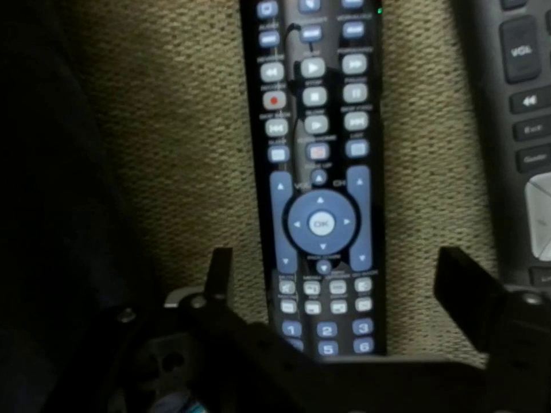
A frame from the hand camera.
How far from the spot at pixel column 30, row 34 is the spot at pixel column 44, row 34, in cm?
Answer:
0.8 cm
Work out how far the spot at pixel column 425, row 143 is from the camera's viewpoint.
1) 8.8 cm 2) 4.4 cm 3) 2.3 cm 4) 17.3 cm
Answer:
4) 17.3 cm
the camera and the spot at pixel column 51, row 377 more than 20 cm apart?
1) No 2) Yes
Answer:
1) No
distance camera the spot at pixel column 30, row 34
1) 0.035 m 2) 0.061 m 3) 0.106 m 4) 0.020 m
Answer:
3) 0.106 m
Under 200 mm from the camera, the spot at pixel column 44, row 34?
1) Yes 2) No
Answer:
1) Yes
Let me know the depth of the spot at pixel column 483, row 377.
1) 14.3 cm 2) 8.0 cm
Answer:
2) 8.0 cm
